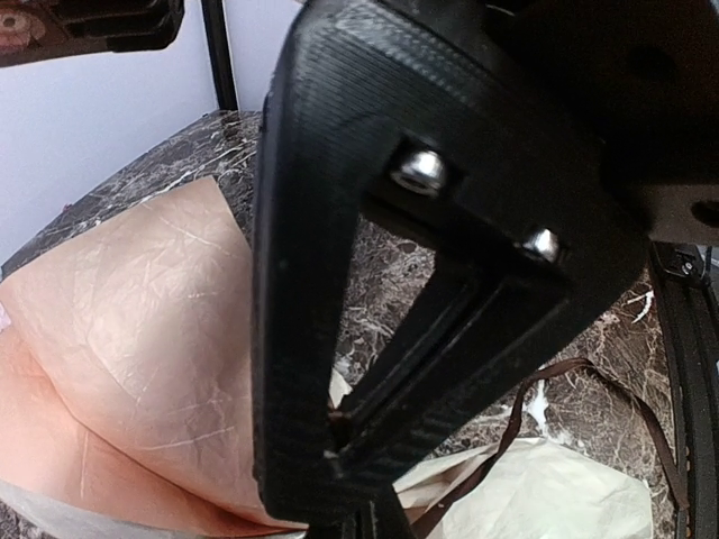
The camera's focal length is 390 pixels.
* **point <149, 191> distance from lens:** 17.7 inches
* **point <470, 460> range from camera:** 6.1 inches
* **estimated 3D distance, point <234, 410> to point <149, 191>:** 16.7 inches
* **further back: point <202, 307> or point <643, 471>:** Point <643, 471>
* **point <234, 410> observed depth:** 4.8 inches
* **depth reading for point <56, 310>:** 4.2 inches
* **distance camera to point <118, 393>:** 4.4 inches
